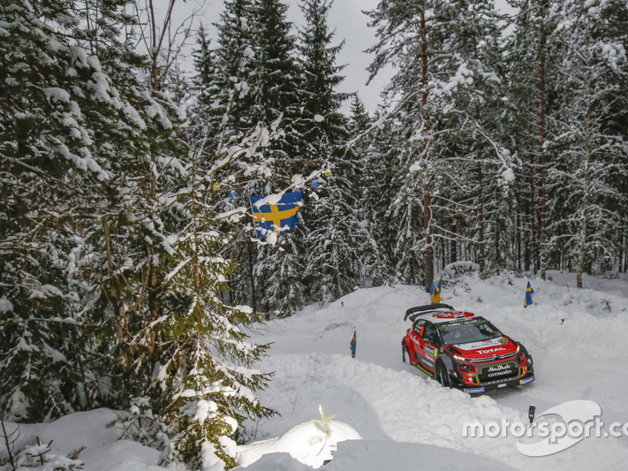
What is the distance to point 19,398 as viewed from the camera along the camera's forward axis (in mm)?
6667

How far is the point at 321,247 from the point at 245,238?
14323 millimetres

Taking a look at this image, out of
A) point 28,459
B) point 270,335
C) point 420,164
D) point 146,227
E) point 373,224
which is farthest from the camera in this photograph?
point 373,224

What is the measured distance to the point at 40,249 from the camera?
20.3ft

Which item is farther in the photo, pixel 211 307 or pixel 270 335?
pixel 270 335

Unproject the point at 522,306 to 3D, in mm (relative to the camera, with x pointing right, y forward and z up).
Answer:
(8613, 15182, -2916)

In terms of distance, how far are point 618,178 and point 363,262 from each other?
16.7 metres

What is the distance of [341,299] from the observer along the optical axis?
21.0 metres

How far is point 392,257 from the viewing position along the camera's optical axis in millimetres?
30465

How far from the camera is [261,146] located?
6.90 m

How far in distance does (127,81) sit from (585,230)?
21.1 meters

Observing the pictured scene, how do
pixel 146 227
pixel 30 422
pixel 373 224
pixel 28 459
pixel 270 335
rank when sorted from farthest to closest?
pixel 373 224
pixel 270 335
pixel 30 422
pixel 146 227
pixel 28 459

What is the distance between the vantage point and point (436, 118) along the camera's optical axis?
1707 cm

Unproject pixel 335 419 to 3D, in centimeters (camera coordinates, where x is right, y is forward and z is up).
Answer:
(51, 882, -437)

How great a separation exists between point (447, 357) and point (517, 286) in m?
12.1

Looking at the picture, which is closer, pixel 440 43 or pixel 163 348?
pixel 163 348

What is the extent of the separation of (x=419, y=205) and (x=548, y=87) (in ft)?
32.2

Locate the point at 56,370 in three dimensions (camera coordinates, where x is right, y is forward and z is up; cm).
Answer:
(-489, 713, -256)

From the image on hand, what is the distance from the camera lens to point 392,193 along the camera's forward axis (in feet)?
91.5

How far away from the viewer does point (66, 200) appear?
18.5ft

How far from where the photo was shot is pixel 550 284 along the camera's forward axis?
68.3ft

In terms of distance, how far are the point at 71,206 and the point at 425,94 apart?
14891 millimetres
